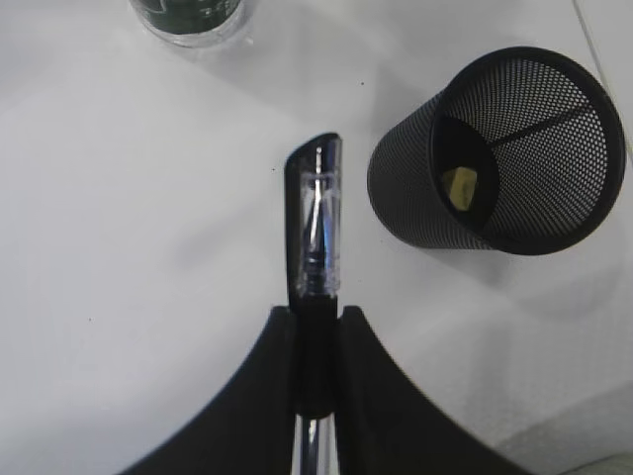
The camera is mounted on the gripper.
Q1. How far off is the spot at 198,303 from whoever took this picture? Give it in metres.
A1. Close to 0.270 m.

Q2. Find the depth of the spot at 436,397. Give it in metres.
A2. About 0.286 m.

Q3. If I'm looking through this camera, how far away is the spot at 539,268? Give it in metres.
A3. It's 0.299 m away.

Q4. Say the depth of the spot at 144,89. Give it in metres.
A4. Depth: 0.271 m.

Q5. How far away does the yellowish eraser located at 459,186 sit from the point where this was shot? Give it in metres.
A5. Somewhere near 0.261 m.

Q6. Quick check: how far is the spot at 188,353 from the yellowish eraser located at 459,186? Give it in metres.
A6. Somewhere around 0.173 m.

